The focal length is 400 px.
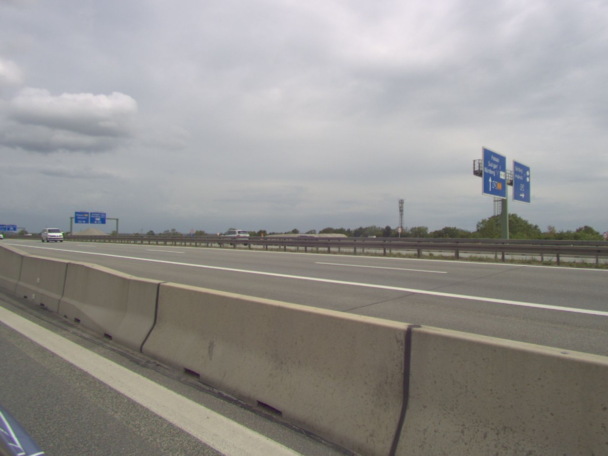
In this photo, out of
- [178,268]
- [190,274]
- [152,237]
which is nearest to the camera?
[190,274]

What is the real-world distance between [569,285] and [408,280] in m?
3.87

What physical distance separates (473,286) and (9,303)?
10317mm

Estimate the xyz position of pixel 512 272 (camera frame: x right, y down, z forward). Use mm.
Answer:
(6590, 1376, 12272)

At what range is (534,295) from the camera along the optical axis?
816 cm

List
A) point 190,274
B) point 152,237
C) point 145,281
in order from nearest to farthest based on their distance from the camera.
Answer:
point 145,281 < point 190,274 < point 152,237

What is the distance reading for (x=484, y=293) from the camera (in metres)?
8.60

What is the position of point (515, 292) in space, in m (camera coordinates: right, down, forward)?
(4.66, 1.38, 8.58)

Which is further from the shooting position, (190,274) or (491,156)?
(491,156)

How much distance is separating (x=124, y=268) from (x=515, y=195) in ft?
128

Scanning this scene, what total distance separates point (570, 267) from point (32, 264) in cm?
1582

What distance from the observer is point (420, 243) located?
18.7 m

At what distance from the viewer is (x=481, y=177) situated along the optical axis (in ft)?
114

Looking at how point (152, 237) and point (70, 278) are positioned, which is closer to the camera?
point (70, 278)

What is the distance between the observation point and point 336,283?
10515 millimetres

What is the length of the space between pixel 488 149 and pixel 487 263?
2418cm

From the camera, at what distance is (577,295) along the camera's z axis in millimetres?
8101

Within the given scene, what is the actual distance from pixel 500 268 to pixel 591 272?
8.49 ft

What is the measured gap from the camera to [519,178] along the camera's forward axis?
41.8 meters

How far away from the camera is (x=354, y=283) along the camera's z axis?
10.5 meters

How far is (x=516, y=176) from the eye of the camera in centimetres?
4119

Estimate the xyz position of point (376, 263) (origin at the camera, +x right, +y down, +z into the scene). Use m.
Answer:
(3.06, 1.44, 16.47)

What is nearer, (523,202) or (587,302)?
(587,302)
